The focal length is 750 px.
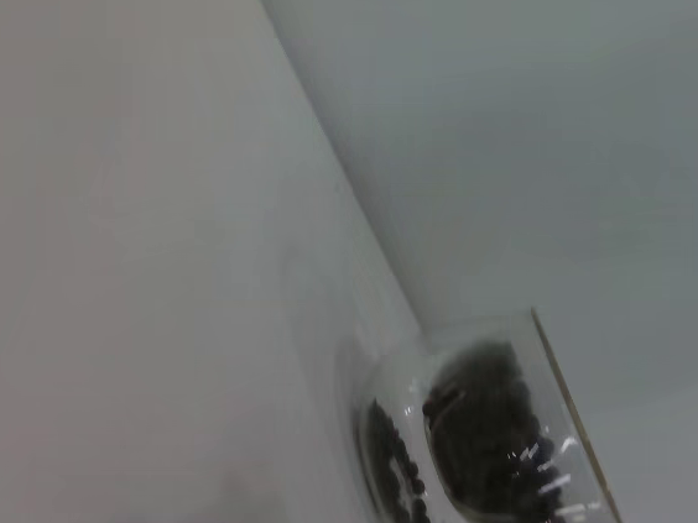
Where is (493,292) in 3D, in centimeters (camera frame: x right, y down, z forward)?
(10.4, 2.2, 54.3)

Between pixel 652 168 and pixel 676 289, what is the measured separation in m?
0.099

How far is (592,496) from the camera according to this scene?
2.104ft

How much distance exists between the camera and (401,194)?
504 millimetres

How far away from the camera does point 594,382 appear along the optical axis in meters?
0.583

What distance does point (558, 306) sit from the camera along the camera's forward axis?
21.61 inches

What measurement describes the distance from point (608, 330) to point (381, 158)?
0.713 ft

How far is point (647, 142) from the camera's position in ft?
1.601

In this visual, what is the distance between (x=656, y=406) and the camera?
59.3 cm

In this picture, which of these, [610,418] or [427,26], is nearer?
[427,26]

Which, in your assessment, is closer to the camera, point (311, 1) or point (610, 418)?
point (311, 1)

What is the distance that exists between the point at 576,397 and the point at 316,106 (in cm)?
30.6

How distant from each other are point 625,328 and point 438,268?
14.9 cm

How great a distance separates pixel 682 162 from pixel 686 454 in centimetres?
25.6

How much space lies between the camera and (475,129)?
48.3 cm

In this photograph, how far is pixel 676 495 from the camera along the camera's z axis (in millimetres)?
634

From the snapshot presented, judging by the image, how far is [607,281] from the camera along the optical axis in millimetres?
539

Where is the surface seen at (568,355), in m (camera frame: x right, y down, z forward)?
(0.165, 0.071, 0.571)

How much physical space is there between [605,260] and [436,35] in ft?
0.659

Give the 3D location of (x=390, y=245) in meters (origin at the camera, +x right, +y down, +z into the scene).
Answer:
(0.029, -0.011, 0.524)
